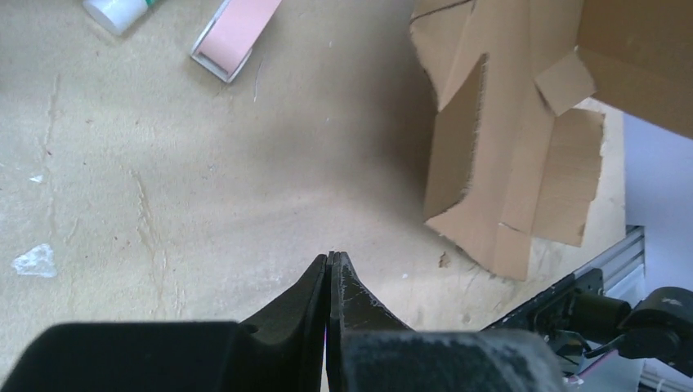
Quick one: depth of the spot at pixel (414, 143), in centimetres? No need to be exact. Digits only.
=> 32
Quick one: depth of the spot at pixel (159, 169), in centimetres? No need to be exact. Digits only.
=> 21
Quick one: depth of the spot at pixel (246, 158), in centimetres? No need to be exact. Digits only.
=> 23
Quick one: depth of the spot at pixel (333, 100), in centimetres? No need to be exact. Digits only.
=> 27
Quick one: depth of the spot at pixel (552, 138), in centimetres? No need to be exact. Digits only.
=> 45
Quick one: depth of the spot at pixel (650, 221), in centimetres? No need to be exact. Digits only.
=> 64
